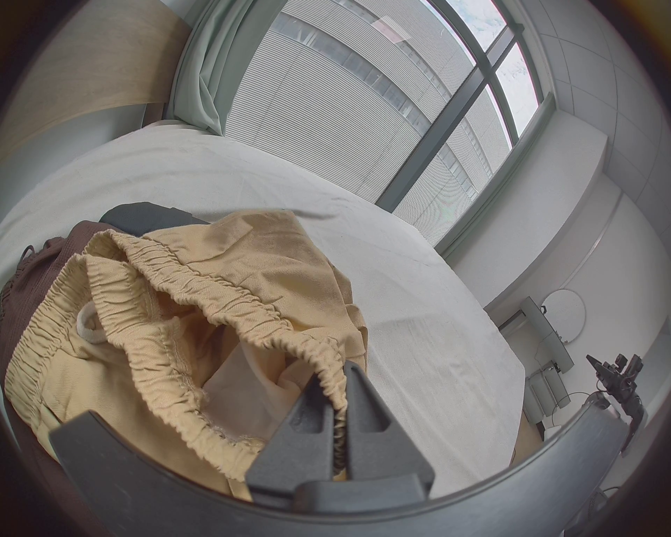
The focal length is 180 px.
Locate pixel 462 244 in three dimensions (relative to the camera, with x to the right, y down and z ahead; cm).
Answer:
(148.1, -28.3, 182.1)

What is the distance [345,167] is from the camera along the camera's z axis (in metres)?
1.16

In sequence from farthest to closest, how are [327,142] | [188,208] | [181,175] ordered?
[327,142]
[181,175]
[188,208]

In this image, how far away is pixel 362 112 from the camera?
0.92 m

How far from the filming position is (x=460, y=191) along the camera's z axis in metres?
1.53

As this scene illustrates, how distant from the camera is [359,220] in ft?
2.37

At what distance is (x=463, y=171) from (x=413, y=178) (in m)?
0.65

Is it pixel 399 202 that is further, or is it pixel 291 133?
pixel 399 202

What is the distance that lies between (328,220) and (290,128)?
2.509ft

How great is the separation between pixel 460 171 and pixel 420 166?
556mm

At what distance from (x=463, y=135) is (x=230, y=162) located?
174.5cm

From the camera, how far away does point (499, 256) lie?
1.51 meters

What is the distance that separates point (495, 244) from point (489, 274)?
333 mm

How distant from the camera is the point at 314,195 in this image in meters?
0.65

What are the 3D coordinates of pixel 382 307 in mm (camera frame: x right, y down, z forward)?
(99, 78, 358)

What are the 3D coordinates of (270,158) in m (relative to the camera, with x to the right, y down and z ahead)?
(-0.313, -0.546, 0.781)

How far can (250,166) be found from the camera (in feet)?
1.78

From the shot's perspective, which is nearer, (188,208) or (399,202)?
(188,208)

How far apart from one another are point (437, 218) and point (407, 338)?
1788mm

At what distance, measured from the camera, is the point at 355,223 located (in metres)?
0.67

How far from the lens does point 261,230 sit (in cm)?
16.5

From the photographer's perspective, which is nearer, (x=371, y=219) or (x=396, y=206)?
(x=371, y=219)

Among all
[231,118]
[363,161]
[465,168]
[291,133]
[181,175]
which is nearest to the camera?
[181,175]
